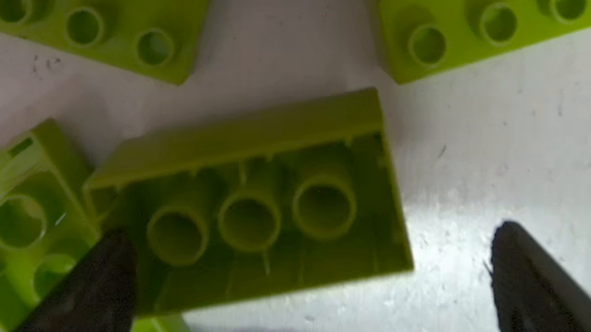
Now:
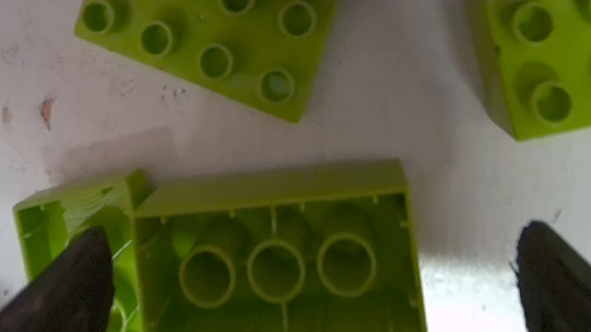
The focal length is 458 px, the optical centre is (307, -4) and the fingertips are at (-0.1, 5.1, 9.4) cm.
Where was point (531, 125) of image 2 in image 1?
[410, 67]
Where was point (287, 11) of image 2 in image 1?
out of view
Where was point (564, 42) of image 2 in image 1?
out of view
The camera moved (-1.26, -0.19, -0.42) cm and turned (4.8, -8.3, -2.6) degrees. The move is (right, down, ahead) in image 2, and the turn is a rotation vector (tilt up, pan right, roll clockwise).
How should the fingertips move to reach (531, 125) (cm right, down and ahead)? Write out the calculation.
In image 1: (410, 67)
Lens distortion: small
Corrected for the turn = (410, 67) rotated by (-4.8, 8.3, 2.6) degrees = (481, 118)
Parallax in x = 481 − 531 = -50 px
Pixels from centre = 481 − 307 = 174 px
Depth = (focal length × move right − pixels from centre × move ahead) ÷ parallax = (458 × (-1.26) − 174 × (-0.42)) ÷ (-50) = (-577.08 − (-73.08)) ÷ (-50) = -504 ÷ (-50) = 10.1 cm
Right of the camera ≈ 4.9 cm
Down from the camera ≈ 2.6 cm
From the fingertips = (right, down, depth) − fingertips = (4.9, 2.6, 10.1) − (-0.1, 5.1, 9.4) = (5.0, -2.5, 0.7) cm
Would the fingertips close on that exact spot? no
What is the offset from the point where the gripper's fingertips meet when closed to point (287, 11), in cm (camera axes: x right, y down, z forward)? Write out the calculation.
In image 1: out of view, so can't triangulate
Estimated depth ≈ 11.4 cm
Right of the camera = (x − centre x) × depth ÷ focal length = (287 − 307) × 11.4 ÷ 458 = -0.5 cm
Down from the camera = (y − centre y) × depth ÷ focal length = (11 − (-4)) × 11.4 ÷ 458 = 0.4 cm
From the fingertips = (right, down, depth) − fingertips = (-0.5, 0.4, 11.4) − (-0.1, 5.1, 9.4) = (-0.4, -4.7, 2.0) cm
Would the fingertips close on that exact spot? no
